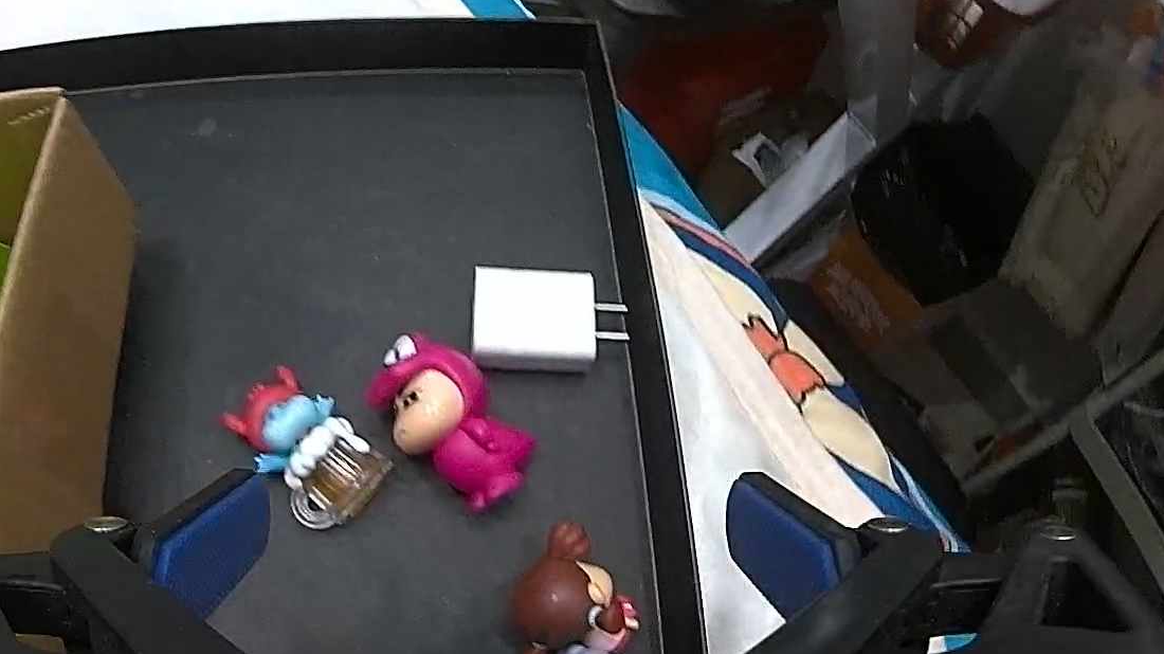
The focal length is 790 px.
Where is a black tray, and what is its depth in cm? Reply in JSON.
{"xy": [368, 185], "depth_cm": 35.2}
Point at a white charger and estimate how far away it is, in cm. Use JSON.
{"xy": [534, 320], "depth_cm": 30.3}
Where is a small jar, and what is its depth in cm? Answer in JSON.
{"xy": [315, 450], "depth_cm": 26.9}
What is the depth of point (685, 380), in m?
0.311
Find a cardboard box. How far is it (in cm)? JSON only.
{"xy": [51, 333], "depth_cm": 22.8}
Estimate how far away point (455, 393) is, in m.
0.273
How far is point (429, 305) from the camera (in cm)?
32.4
